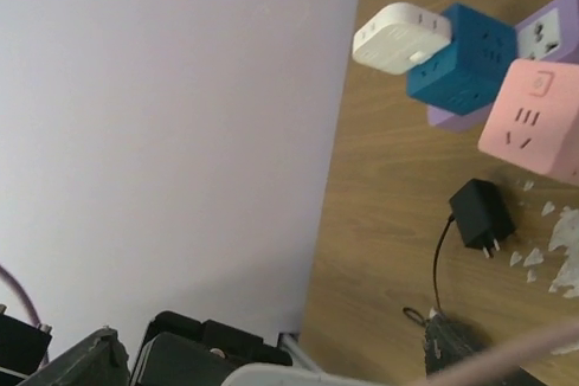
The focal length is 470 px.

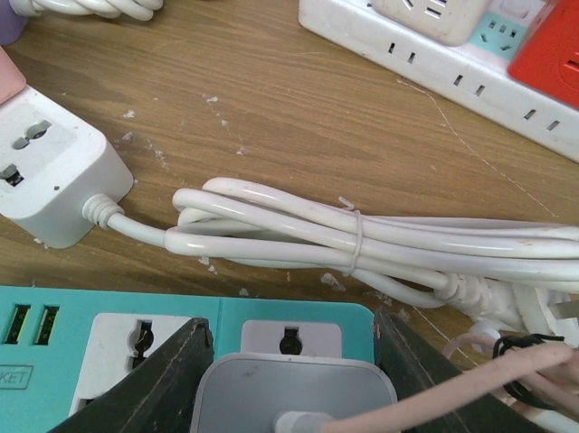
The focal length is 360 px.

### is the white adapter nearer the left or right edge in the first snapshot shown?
right

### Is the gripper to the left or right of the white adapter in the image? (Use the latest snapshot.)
right

